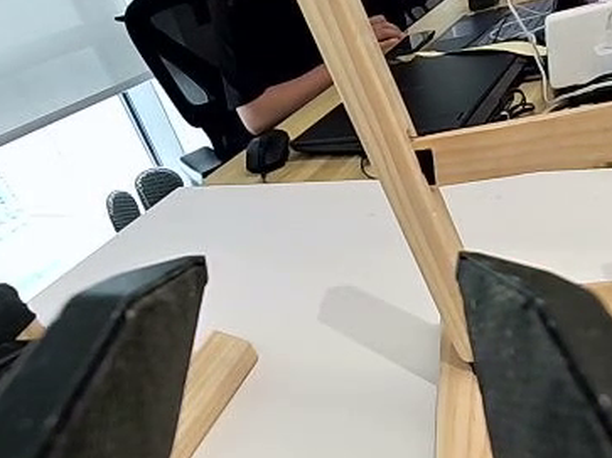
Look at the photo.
pixel column 380, row 401 distance from lens:
29.1 centimeters
depth of pixel column 493, row 347:
8.1 centimeters
depth reading for pixel column 137, row 364:
7.2 centimeters
line length pixel column 493, row 347 to pixel column 607, row 10:
56.6 centimeters
more remote of pixel column 262, row 453 and pixel column 607, row 10:
pixel column 607, row 10
estimated depth of pixel column 609, row 327:
6.4 centimeters
estimated depth of pixel column 447, row 219:
25.4 centimeters
